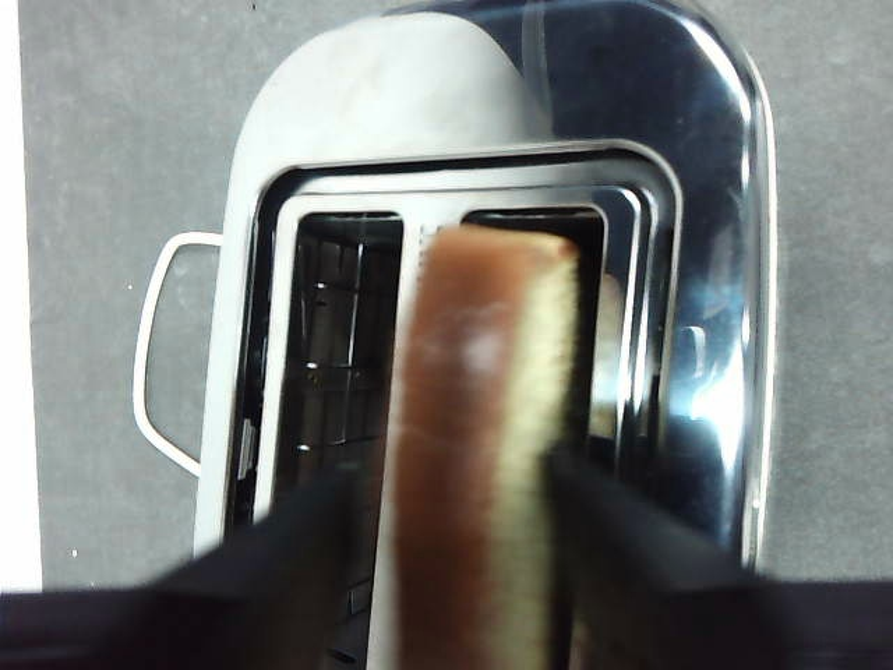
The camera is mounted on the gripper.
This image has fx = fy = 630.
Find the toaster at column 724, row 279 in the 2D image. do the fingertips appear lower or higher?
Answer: lower
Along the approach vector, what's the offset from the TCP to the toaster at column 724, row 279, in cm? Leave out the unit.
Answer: 1.0
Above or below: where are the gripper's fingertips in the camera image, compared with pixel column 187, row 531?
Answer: above
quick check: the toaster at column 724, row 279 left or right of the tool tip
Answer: right
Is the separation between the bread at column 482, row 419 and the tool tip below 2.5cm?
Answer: yes
